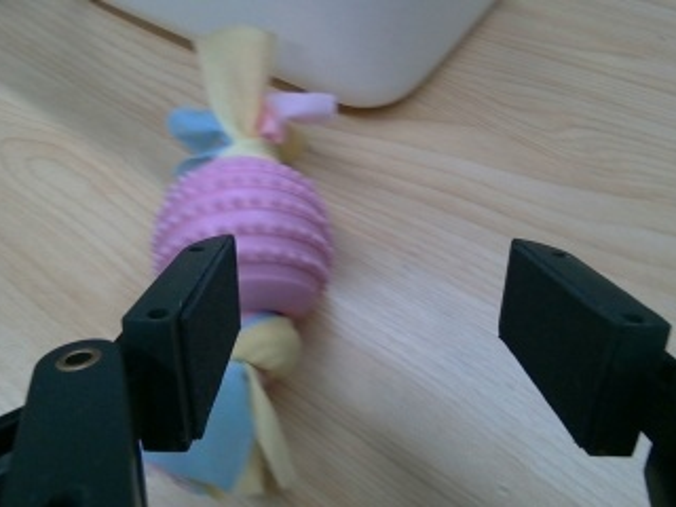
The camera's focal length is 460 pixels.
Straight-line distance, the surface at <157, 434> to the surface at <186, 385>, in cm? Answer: 0.9
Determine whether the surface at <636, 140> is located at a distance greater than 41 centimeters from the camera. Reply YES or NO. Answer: NO.
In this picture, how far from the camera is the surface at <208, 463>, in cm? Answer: 10.1
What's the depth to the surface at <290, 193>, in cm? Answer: 13.6
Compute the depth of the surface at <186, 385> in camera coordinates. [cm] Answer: 7.3
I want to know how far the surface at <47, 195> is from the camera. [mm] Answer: 201
